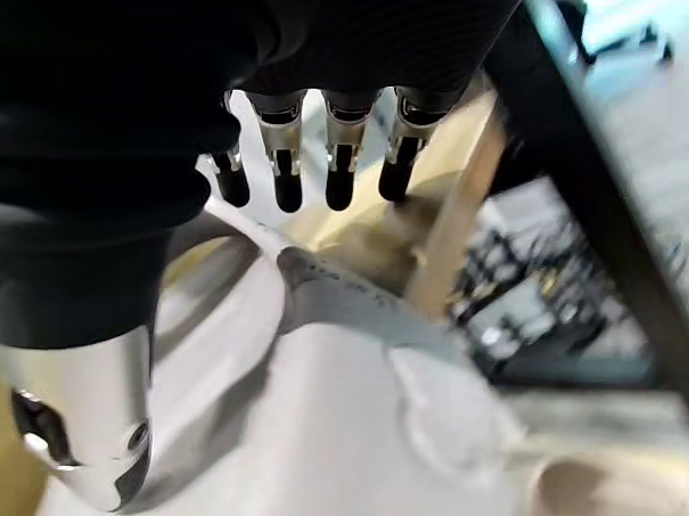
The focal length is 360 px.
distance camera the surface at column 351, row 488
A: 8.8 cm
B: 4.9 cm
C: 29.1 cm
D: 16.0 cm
A

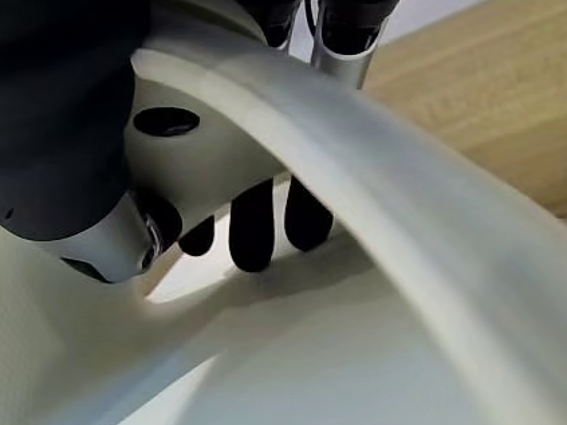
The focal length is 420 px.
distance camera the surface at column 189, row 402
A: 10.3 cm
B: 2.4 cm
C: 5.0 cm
A

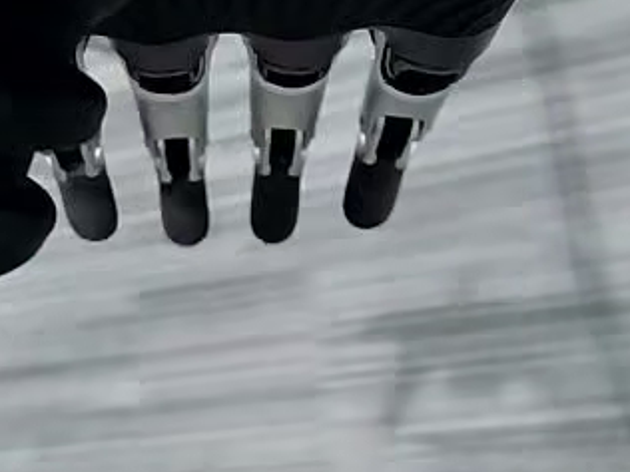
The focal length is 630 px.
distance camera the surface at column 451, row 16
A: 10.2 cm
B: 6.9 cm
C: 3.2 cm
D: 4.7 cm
A

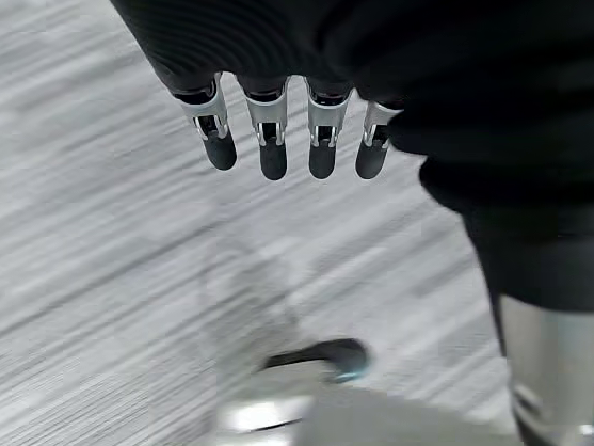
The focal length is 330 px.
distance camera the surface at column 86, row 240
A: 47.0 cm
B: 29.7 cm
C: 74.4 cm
A

